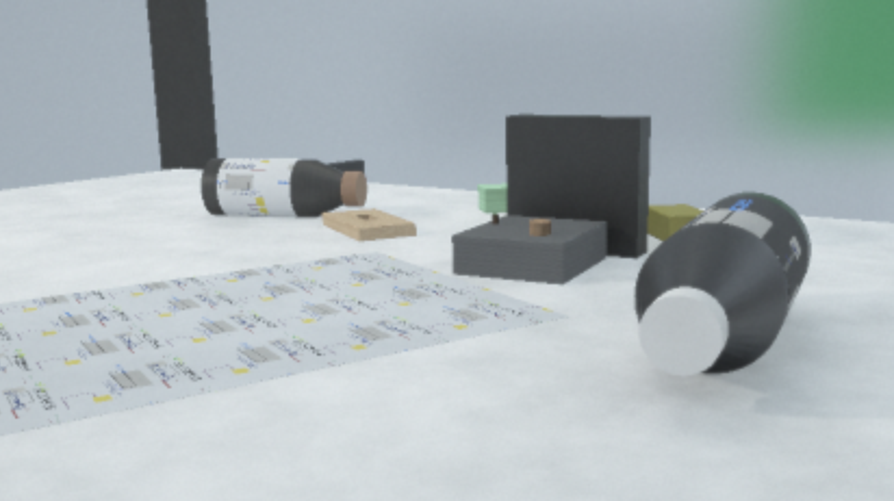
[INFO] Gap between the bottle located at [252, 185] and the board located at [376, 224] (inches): 0.3 inches
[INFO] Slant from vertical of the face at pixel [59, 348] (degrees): 90°
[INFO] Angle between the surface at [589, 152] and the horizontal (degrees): 90°
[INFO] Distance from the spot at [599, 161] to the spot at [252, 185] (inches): 12.4 inches
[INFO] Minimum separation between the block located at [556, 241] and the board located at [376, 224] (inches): 3.5 inches
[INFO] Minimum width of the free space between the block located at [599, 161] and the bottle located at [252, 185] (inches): 6.5 inches
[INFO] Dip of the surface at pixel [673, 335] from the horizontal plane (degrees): 90°
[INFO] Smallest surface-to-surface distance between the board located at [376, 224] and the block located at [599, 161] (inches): 3.3 inches
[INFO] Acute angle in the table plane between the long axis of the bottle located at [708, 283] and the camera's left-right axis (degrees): 64°
